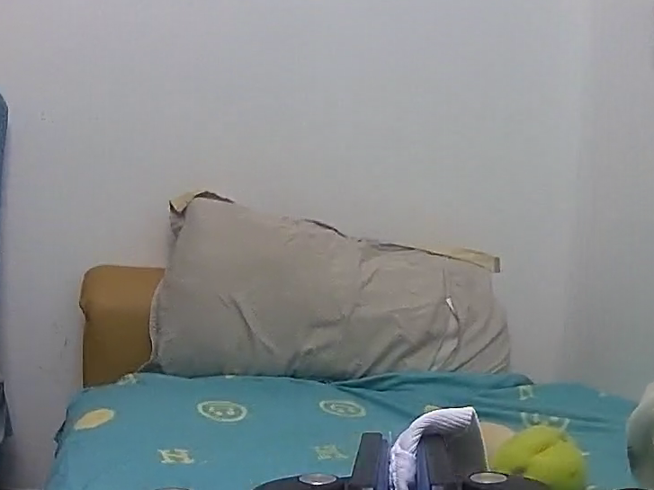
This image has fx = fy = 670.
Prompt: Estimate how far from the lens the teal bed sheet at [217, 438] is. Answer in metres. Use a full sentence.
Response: In camera coordinates, the teal bed sheet at [217, 438] has a depth of 0.860 m.

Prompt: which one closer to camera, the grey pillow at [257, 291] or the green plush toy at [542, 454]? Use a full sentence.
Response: Of the green plush toy at [542, 454] and the grey pillow at [257, 291], the one nearer the lens is the green plush toy.

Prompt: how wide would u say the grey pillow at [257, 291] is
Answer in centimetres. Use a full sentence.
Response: For the grey pillow at [257, 291], the width is 28.7 cm.

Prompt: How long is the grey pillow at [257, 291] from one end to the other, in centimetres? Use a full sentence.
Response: In real life, the grey pillow at [257, 291] is about 64.5 cm long.

